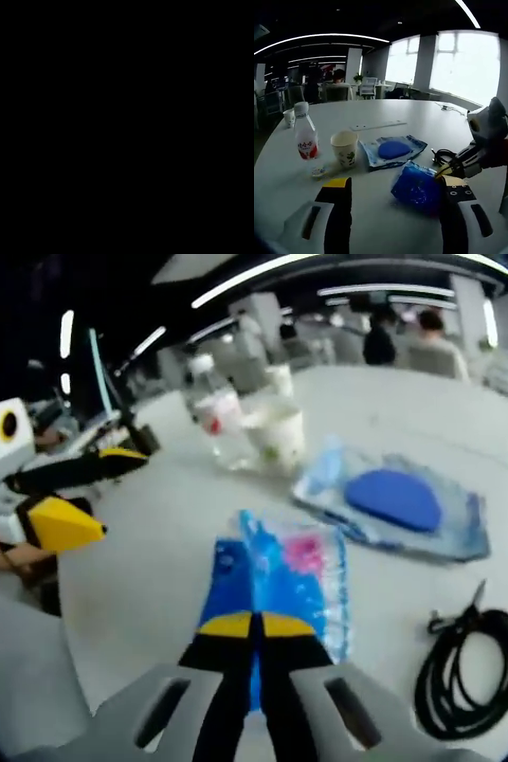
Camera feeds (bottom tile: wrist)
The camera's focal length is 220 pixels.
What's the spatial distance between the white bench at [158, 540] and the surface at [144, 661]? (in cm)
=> Roughly 15.7 centimetres.
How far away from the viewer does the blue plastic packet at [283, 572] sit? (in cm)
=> Roughly 12.7 centimetres.
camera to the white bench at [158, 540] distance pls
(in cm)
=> Roughly 27.3 centimetres.
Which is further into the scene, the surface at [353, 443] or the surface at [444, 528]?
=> The surface at [353, 443].
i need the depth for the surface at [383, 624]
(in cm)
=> Roughly 12.9 centimetres.
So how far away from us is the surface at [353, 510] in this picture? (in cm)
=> Roughly 20.7 centimetres.
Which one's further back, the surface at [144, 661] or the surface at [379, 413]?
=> The surface at [379, 413].
